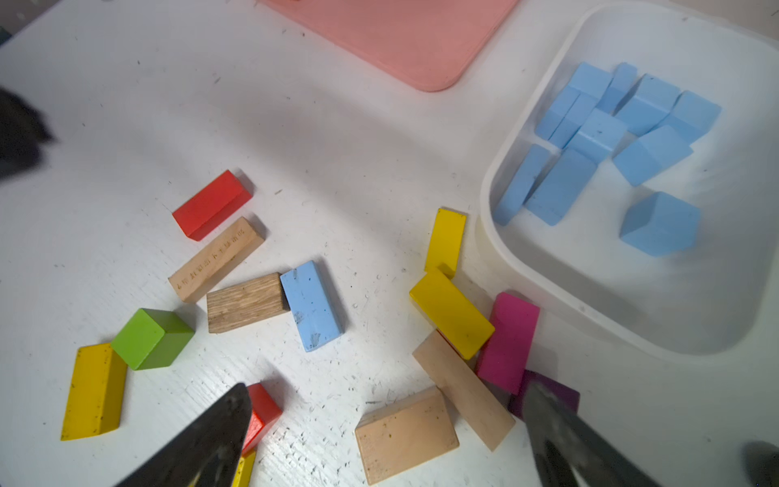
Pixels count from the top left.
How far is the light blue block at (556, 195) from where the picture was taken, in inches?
8.8 in.
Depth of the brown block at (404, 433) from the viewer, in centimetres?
17.0 cm.
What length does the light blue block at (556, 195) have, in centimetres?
My estimate is 6.4 cm.
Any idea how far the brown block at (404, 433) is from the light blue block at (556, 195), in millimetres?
202 mm
